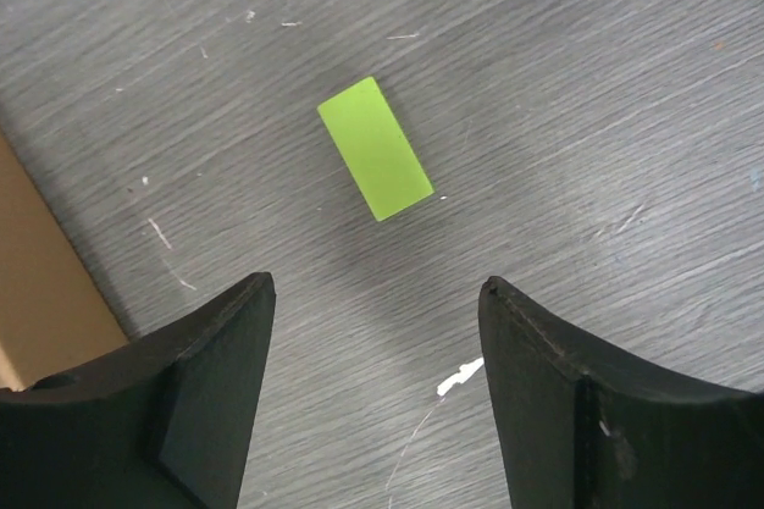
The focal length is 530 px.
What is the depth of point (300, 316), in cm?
23.7
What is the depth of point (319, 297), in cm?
23.5
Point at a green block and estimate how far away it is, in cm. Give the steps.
Pixel: (361, 125)
Opposite edges: (343, 91), (406, 206)
Apparent span = √((406 - 343)² + (206 - 91)²) = 131 px
Actual span ≈ 4.9 cm
Depth = focal length × actual span / apparent span = 530 × 4.9 / 131 = 19.8 cm
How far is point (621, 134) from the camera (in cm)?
21.0
